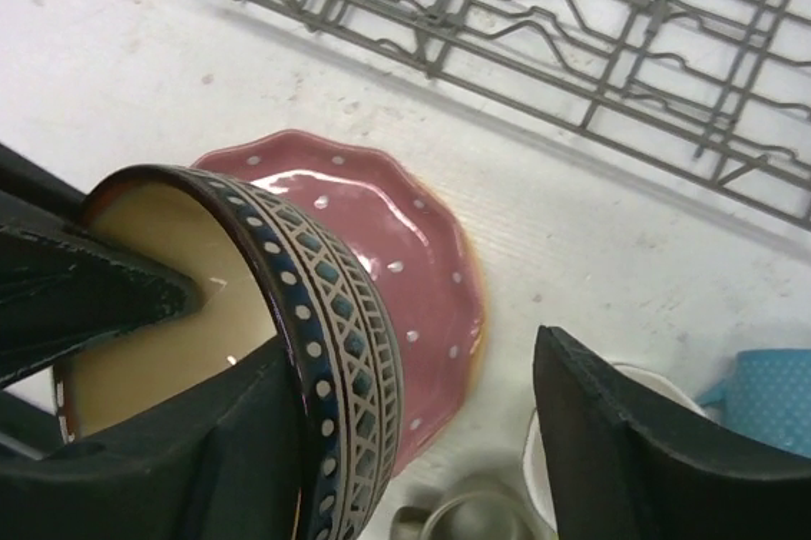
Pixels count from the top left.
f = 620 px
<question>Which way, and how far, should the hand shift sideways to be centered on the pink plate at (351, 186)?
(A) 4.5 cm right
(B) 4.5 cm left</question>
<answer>(B)</answer>
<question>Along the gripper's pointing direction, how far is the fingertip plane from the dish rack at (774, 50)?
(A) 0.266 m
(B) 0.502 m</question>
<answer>(A)</answer>
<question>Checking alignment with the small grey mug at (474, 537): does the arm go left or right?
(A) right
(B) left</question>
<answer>(A)</answer>
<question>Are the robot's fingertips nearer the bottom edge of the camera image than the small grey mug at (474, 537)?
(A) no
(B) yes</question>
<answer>(A)</answer>
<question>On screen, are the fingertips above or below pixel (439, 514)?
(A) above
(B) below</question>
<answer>(A)</answer>
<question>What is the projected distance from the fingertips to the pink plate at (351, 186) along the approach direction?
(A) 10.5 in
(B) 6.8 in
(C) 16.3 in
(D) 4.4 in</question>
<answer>(B)</answer>
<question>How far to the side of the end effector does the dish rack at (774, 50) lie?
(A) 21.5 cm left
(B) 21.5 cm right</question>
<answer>(B)</answer>
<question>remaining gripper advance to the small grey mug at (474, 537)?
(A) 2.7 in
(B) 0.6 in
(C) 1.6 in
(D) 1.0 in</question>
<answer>(D)</answer>
